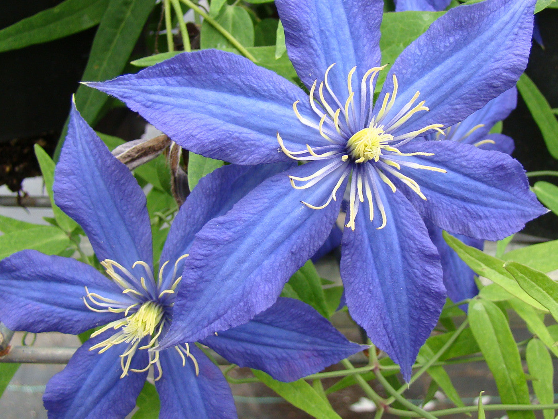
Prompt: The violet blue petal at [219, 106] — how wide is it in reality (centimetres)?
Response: 2.3 centimetres

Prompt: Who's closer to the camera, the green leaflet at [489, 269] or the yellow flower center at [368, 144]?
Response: the yellow flower center

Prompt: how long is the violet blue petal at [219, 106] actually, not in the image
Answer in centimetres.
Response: 5.3 centimetres

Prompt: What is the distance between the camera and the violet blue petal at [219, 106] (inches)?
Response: 5.5 inches

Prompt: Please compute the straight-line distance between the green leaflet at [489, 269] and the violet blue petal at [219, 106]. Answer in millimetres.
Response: 88 millimetres

